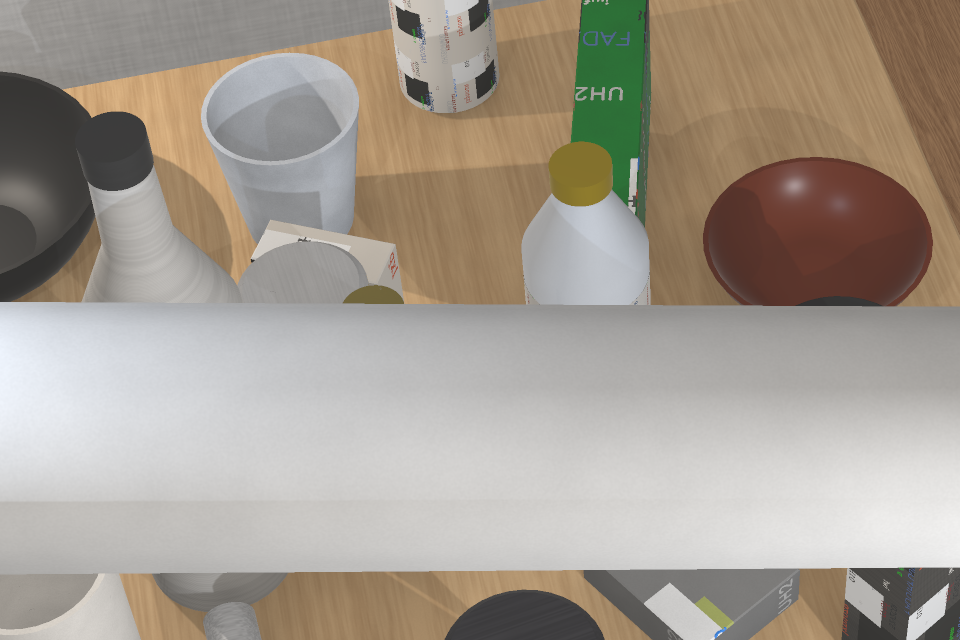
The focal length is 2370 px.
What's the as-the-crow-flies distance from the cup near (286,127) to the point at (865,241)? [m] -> 0.33 m.
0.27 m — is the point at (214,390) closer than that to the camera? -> No.
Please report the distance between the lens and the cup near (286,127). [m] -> 1.35 m.
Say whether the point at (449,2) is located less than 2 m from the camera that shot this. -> Yes.
